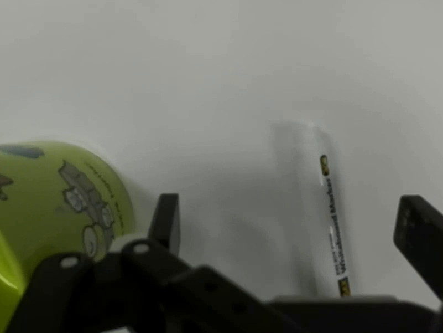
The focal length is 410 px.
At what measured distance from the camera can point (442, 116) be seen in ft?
0.602

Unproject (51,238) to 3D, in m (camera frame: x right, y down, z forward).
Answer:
(-0.056, 0.023, 0.133)

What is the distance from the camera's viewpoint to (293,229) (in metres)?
0.196

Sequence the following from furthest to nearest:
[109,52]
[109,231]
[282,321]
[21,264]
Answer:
[109,52], [109,231], [21,264], [282,321]

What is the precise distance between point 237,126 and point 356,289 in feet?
0.320

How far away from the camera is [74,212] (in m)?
0.151

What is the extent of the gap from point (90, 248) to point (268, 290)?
9.2 centimetres

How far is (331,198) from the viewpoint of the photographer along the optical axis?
18.1 cm

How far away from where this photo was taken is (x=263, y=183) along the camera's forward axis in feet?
0.635

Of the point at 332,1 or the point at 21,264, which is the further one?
the point at 332,1

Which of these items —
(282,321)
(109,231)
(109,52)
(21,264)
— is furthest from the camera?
(109,52)

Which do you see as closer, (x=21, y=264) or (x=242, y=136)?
(x=21, y=264)

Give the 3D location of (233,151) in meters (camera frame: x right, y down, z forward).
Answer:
(0.006, -0.007, 0.192)

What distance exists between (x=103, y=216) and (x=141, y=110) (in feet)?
0.177

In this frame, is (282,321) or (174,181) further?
(174,181)

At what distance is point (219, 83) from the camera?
189 mm

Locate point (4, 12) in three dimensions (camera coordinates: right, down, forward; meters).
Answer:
(-0.104, -0.073, 0.192)

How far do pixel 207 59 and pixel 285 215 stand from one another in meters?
0.082

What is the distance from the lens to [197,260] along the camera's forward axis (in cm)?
20.1

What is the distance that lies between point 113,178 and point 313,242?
0.099m

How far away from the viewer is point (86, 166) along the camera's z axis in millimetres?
179

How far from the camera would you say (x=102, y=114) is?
19.5 centimetres
